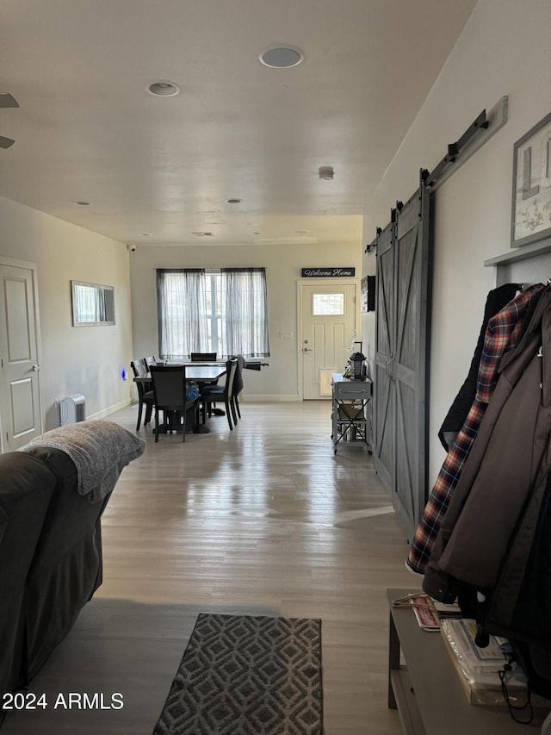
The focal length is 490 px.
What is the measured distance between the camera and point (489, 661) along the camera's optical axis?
1369 mm

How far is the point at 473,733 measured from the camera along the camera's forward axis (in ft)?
3.95

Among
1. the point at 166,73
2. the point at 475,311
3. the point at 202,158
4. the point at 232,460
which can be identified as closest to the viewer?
the point at 475,311

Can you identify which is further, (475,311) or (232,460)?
(232,460)

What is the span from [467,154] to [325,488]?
301 centimetres

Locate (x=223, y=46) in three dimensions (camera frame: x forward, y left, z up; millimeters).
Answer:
(2455, 263, 1619)

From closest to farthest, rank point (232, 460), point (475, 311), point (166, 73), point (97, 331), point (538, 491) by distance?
point (538, 491), point (475, 311), point (166, 73), point (232, 460), point (97, 331)

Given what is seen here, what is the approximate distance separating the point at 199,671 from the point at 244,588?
2.21 ft

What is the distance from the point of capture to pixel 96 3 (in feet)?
6.93

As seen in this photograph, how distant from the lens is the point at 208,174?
4.64m

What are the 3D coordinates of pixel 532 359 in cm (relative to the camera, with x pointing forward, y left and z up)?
(137, -72, 2)

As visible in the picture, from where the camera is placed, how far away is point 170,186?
198 inches

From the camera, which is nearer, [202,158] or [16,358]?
[202,158]

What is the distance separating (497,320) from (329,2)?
163 cm

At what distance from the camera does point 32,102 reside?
3.05 meters

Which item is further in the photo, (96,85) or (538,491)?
(96,85)

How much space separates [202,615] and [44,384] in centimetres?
457

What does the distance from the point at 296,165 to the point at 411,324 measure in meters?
1.98

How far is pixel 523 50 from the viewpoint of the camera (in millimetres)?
1735

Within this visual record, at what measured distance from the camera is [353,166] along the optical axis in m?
4.39

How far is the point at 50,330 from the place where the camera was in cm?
632

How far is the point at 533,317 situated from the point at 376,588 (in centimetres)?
197

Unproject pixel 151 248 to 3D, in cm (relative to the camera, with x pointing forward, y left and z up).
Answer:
(906, 232, 222)
